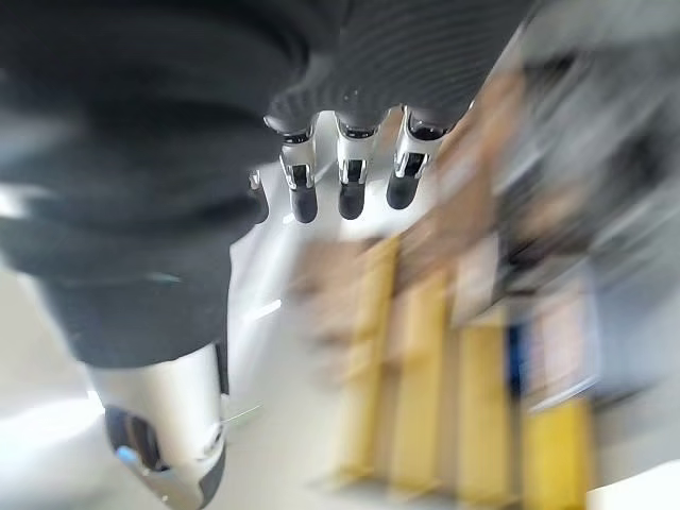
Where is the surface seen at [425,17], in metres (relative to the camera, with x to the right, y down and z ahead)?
(0.015, -0.040, 0.050)

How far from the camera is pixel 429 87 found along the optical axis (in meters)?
0.06

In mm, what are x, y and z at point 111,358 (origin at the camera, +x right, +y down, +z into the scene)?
(-50, 20, 71)

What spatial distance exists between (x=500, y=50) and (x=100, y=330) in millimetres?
98

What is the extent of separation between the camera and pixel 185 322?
72 mm

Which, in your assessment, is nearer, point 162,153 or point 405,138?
point 162,153

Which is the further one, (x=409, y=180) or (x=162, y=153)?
(x=409, y=180)

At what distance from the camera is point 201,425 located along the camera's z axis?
3.93 inches

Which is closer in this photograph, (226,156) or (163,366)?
(226,156)

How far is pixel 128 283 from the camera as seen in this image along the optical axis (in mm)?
59

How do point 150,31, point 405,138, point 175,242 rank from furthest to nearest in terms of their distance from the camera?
point 405,138 → point 175,242 → point 150,31

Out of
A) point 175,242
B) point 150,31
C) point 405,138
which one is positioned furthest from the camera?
point 405,138

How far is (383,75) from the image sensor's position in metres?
0.06

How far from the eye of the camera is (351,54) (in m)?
0.05

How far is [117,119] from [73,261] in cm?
2.7

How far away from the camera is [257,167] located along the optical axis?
0.06 metres

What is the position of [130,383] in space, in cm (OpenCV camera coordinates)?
(-5.0, 2.9, 7.9)

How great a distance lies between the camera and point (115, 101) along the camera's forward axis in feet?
0.13

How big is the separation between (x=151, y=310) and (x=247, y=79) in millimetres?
49

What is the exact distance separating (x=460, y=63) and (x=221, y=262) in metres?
0.06

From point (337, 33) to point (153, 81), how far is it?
0.03 m

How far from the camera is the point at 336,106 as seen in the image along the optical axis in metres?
0.07
